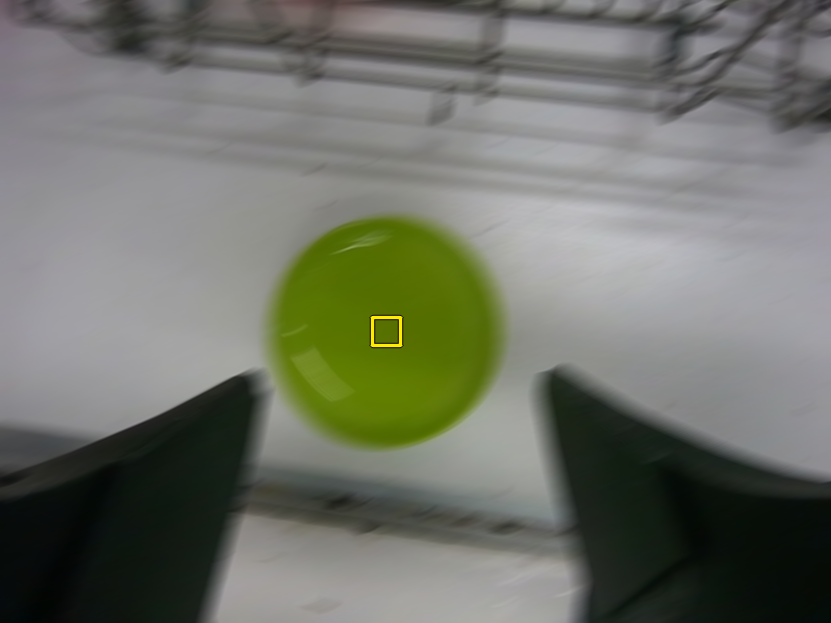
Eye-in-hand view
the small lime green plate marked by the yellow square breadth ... 152 millimetres
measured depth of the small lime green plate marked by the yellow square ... 343 millimetres
